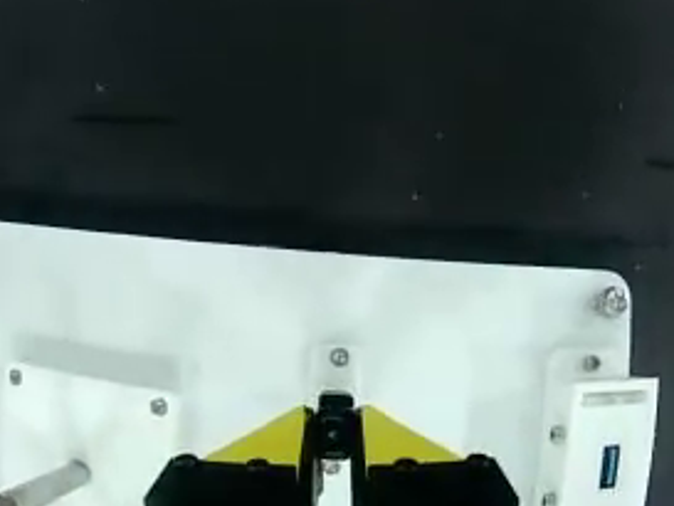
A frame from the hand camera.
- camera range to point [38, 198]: 0.161 metres.
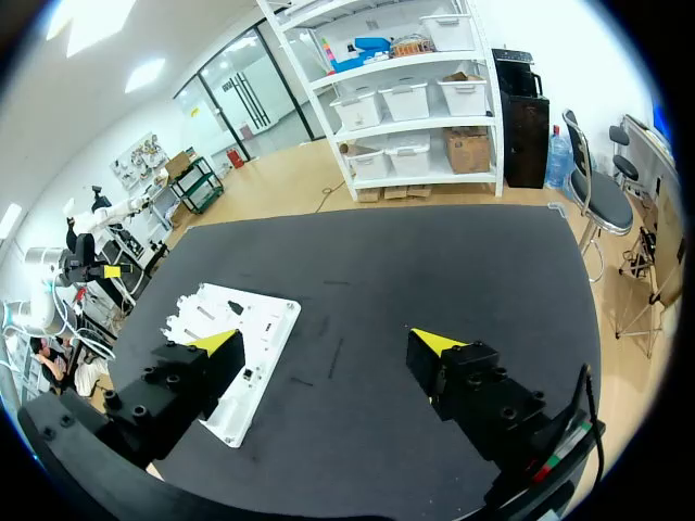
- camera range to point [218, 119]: 3.194 metres.
